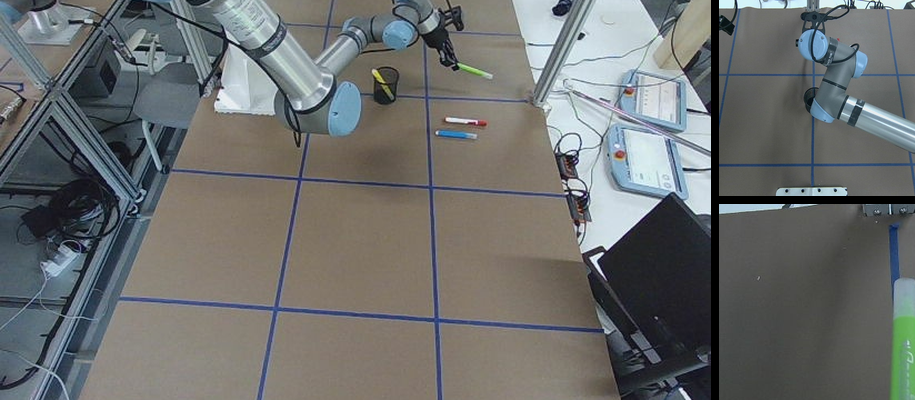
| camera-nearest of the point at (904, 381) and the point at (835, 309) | the point at (904, 381) |
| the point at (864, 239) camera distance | 18 inches |
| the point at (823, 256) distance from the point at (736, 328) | 5 inches |
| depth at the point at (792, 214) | 19 inches |
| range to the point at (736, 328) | 17 inches |
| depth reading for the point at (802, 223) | 19 inches |
